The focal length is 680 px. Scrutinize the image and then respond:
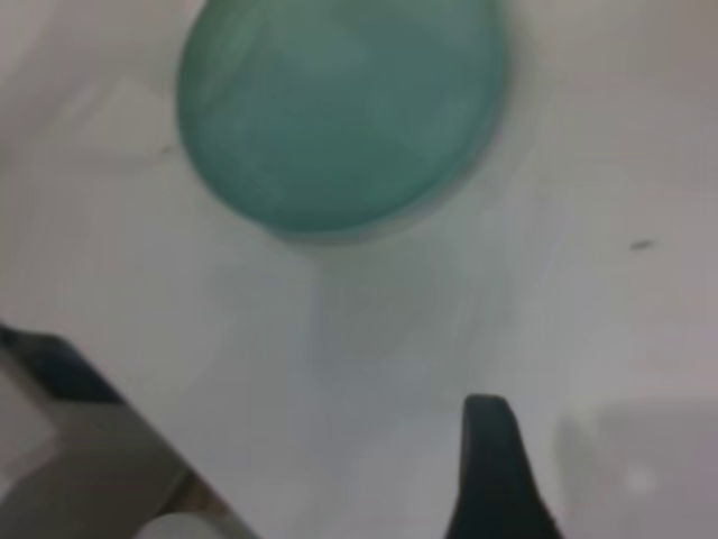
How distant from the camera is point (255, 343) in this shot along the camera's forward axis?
1.280 ft

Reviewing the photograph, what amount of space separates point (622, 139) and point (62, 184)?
13.96 inches

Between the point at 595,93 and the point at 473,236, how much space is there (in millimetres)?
97

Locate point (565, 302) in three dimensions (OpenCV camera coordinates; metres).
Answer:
(0.105, 0.013, 0.338)

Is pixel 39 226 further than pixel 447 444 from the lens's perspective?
Yes

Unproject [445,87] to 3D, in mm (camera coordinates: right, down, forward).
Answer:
(52, -105, 383)

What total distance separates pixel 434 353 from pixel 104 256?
0.226 metres

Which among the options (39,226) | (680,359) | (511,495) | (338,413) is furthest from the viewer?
(39,226)

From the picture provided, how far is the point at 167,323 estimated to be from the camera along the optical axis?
41.3cm

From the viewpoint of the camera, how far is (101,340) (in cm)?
42.6

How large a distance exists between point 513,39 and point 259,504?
28.9 cm

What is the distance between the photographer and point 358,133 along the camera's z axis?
1.292ft

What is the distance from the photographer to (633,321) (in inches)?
12.82

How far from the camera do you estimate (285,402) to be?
375 mm

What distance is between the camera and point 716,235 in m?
0.324

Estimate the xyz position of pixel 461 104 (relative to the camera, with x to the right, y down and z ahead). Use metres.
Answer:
(0.060, -0.094, 0.377)

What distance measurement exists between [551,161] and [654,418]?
0.450 ft

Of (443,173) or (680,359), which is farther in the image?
(443,173)

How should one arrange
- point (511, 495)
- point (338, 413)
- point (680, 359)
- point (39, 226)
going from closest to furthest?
point (511, 495)
point (680, 359)
point (338, 413)
point (39, 226)

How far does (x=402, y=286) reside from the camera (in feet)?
1.210

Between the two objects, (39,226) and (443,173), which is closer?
(443,173)

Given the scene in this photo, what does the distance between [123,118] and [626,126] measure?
1.038 feet

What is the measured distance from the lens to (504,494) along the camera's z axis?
0.297ft
